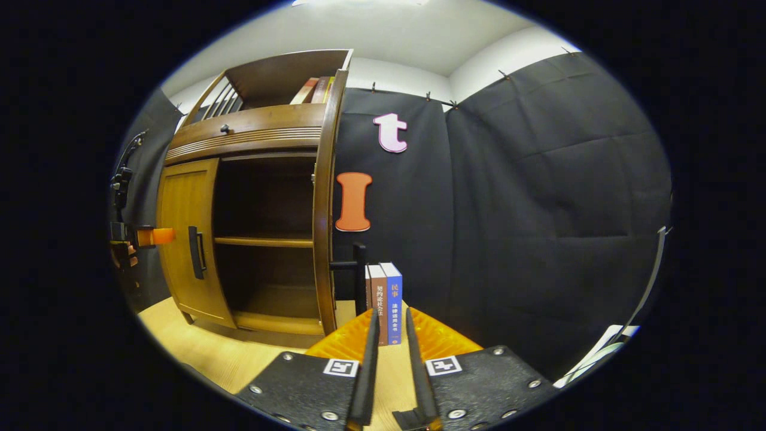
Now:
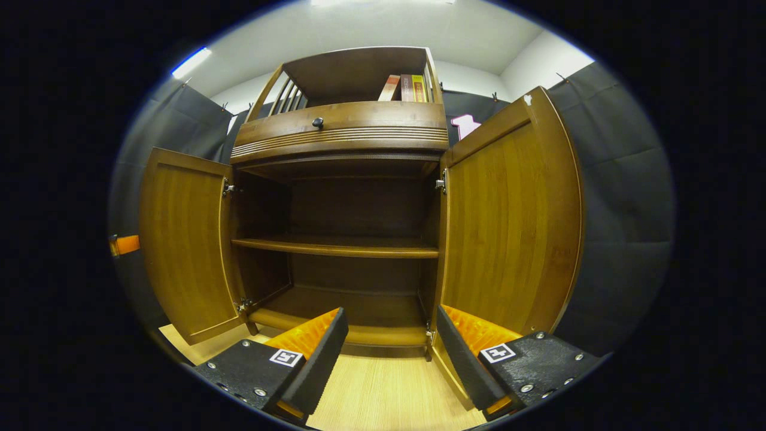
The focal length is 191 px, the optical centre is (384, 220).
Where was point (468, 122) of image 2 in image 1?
[392, 121]
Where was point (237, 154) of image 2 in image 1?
[170, 156]
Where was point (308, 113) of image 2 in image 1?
[224, 118]
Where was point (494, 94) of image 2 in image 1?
[428, 94]
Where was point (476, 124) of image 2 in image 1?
[400, 123]
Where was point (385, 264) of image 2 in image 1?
[297, 258]
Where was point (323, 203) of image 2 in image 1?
[241, 200]
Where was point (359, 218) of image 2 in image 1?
[271, 214]
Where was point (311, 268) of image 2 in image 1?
[234, 263]
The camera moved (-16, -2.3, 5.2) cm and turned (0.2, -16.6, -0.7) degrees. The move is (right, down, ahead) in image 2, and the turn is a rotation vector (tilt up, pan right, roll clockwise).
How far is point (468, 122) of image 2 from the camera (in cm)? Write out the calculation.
Same point in image 1: (392, 121)
Lens distortion: too large to triangulate
Depth ≈ 97.6 cm
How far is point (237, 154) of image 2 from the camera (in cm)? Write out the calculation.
Same point in image 1: (170, 156)
Lens distortion: too large to triangulate
Depth ≈ 40.8 cm
